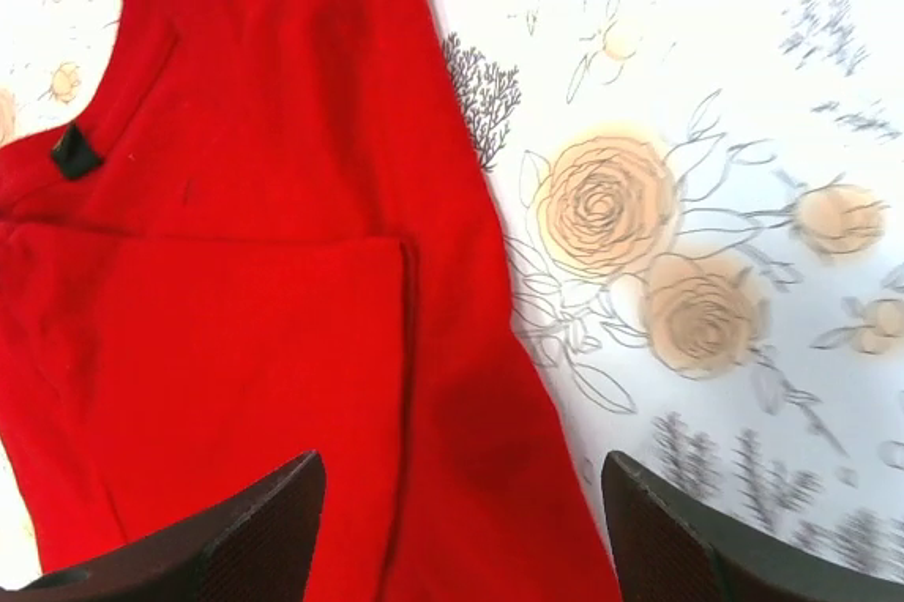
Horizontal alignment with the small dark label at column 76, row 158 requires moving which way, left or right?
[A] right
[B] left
B
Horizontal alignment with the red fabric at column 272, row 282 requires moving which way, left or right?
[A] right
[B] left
B
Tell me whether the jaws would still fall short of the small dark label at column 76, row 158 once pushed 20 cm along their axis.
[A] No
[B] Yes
A
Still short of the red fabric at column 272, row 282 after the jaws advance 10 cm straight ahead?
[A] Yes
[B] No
B
